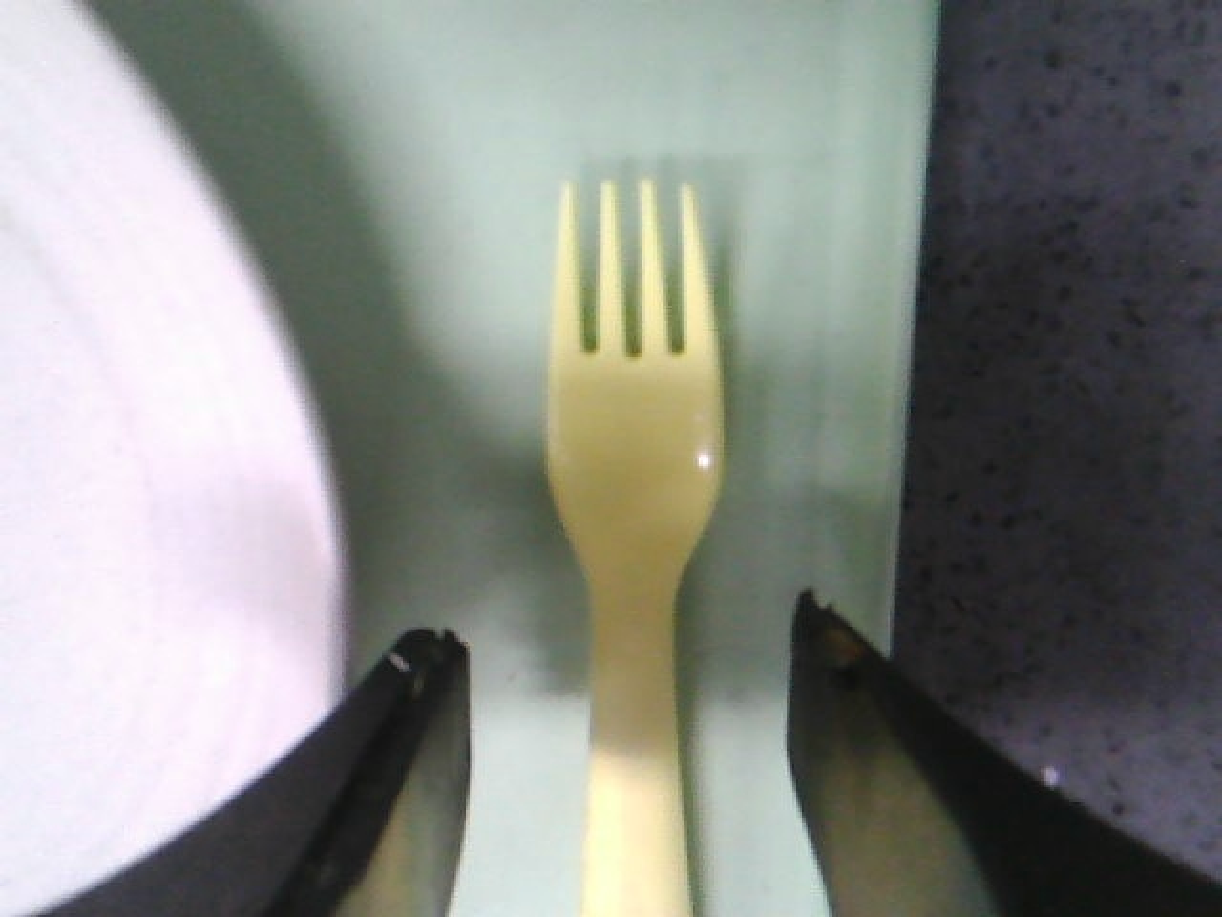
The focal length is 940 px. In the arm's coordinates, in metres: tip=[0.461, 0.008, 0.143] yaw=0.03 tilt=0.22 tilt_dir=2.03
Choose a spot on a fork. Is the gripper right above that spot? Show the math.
Fork: at (632, 574)
Spot straight below the gripper: (642, 622)
Gap right in the image ≈ -0.002 m
Gap up in the image ≈ 0.008 m
Image right, in the arm's axes = (cos(yaw), sin(yaw)) = (cos(0.03), sin(0.03)) = (1.000, 0.030)
Image up, in the arm's axes = (-sin(yaw), cos(yaw)) = (-0.030, 1.000)
Move = gap right × image right + gap up × image up = -0.002 × (1.000, 0.030) + 0.008 × (-0.030, 1.000) = (-0.002, 0.008) m
Target = tip + move = (0.461, 0.008) + (-0.002, 0.008) = (0.459, 0.016) m
Distance to move = √((-0.002)² + 0.008²) = 0.008 m
Lined up (within 0.02 m)? 0.008 < 0.02, so yes
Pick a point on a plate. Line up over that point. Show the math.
Plate: at (134, 497)
Spot straight below the gripper: (642, 622)
Gap right in the image ≈ -0.078 m
Gap up in the image ≈ 0.019 m
Image right, in the arm's axes = (cos(yaw), sin(yaw)) = (cos(0.03), sin(0.03)) = (1.000, 0.030)
Image up, in the arm's axes = (-sin(yaw), cos(yaw)) = (-0.030, 1.000)
Move = gap right × image right + gap up × image up = -0.078 × (1.000, 0.030) + 0.019 × (-0.030, 1.000) = (-0.079, 0.017) m
Target = tip + move = (0.461, 0.008) + (-0.079, 0.017) = (0.382, 0.025) m
Distance to move = √((-0.079)² + 0.017²) = 0.081 m
Lined up before the move (within 0.02 m)? 0.081 ≥ 0.02, so no
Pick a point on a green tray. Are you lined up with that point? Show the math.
Green tray: at (802, 287)
Spot straight below the gripper: (642, 622)
Gap right in the image ≈ 0.022 m
Gap up in the image ≈ 0.049 m
Image right, in the arm's axes = (cos(yaw), sin(yaw)) = (cos(0.03), sin(0.03)) = (1.000, 0.030)
Image up, in the arm's axes = (-sin(yaw), cos(yaw)) = (-0.030, 1.000)
Move = gap right × image right + gap up × image up = 0.022 × (1.000, 0.030) + 0.049 × (-0.030, 1.000) = (0.021, 0.050) m
Target = tip + move = (0.461, 0.008) + (0.021, 0.050) = (0.482, 0.058) m
Distance to move = √(0.021² + 0.050²) = 0.054 m
Lined up (within 0.02 m)? 0.054 ≥ 0.02, so no
